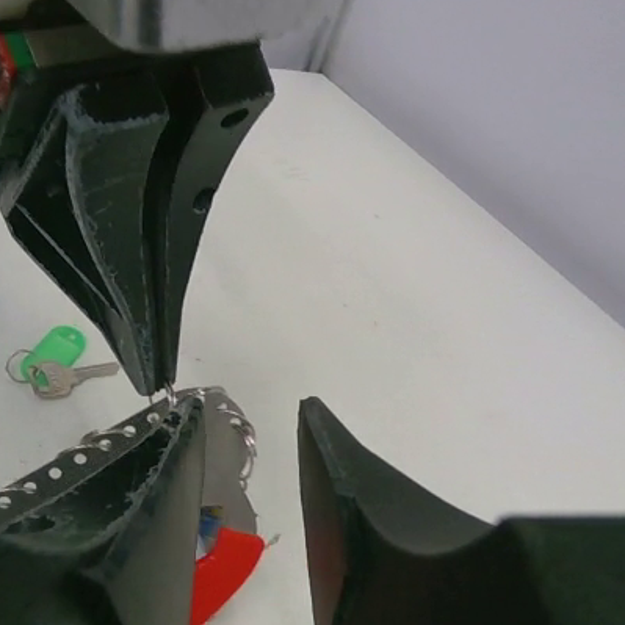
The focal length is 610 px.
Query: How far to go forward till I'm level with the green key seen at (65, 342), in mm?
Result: about 142 mm
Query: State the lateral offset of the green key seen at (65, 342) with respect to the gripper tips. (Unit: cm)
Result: 11.1 cm left
